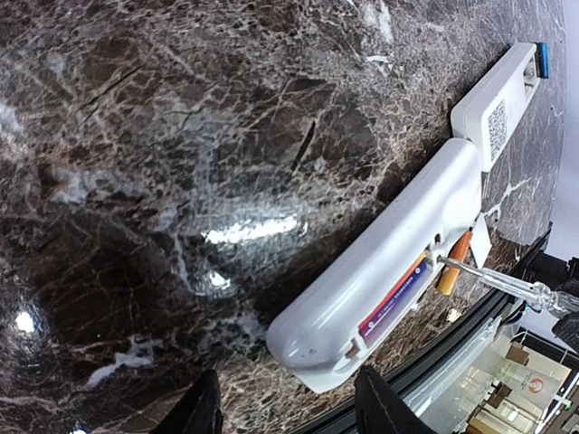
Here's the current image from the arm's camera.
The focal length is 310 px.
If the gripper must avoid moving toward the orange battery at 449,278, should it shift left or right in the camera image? left
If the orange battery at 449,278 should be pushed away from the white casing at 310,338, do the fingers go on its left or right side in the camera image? left
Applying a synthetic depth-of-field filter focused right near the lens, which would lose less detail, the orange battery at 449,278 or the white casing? the white casing
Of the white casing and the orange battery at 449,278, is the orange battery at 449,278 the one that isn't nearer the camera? yes
